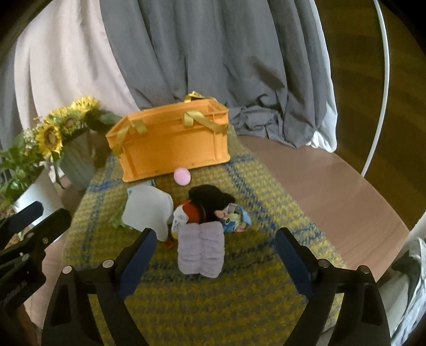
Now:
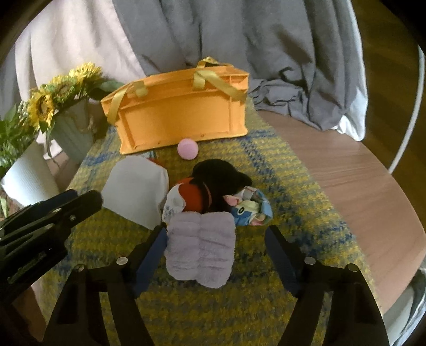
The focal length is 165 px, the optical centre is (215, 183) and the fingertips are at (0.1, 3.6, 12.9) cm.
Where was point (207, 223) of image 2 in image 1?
[204, 229]
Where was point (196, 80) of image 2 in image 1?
[186, 119]
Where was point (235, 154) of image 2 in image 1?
[220, 178]
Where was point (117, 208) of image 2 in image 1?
[135, 225]
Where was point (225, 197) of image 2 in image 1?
[215, 212]
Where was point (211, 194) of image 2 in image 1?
[205, 210]
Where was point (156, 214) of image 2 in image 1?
[164, 229]
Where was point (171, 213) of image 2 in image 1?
[178, 225]
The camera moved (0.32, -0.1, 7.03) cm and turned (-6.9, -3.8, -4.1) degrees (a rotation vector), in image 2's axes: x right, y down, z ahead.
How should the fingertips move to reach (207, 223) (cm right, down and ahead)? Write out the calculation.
Match in image 1: (204, 229)
Lens distortion: small
Without the rotation = (204, 229) rotated by (6.9, 3.8, 4.1) degrees = (213, 208)
Disparity in y = 208 − 223 = -15 px
Pixels from centre = 208 − 183 = 25 px
Depth = (focal length × move down − pixels from centre × move ahead) / disparity = (165 × (-0.1) − 25 × 7.03) / (-15) = (-16.5 − 175.75) / (-15) = -192.25 / (-15) = 12.8 cm
Right of the camera = (x − centre x) × depth / focal length = (207 − 215) × 12.8 / 165 = -0.6 cm
Down from the camera = (y − centre y) × depth / focal length = (223 − 183) × 12.8 / 165 = 3.1 cm
From the fingertips = (right, down, depth) − fingertips = (-0.6, 3.1, 12.8) − (0.1, 3.6, 12.9) = (-0.7, -0.5, -0.1) cm
Would closing now pinch that exact spot? yes
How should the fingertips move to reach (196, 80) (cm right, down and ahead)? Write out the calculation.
Match in image 1: (186, 119)
Lens distortion: too large to triangulate
Depth ≈ 23.4 cm
Right of the camera ≈ -3.2 cm
Down from the camera ≈ -17.1 cm
From the fingertips = (right, down, depth) − fingertips = (-3.2, -17.1, 23.4) − (0.1, 3.6, 12.9) = (-3.3, -20.7, 10.5) cm
Would closing now pinch that exact spot? no
